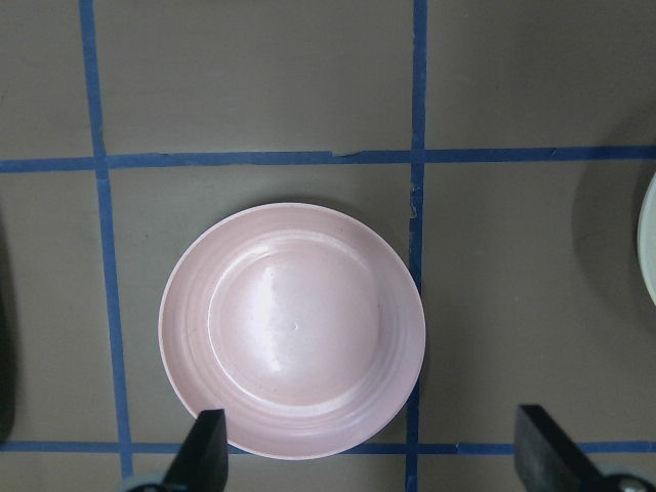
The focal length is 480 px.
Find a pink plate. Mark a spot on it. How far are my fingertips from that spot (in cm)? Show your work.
Where the fingertips would meet: pixel (367, 418), depth ≈ 16.0 cm
Pink plate: pixel (292, 327), depth ≈ 38.4 cm
Ahead = object depth − fingertip depth = 38.4 − 16.0 = 22.4 cm
Right of the fingertips ≈ -4.3 cm
Down from the fingertips ≈ 0.7 cm
Total distance = √(ahead² + right² + down²) = √(22.4² + (-4.3)² + 0.7²) = 22.8 cm
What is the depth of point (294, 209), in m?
0.352
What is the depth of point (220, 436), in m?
0.140
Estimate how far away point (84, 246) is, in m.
0.378
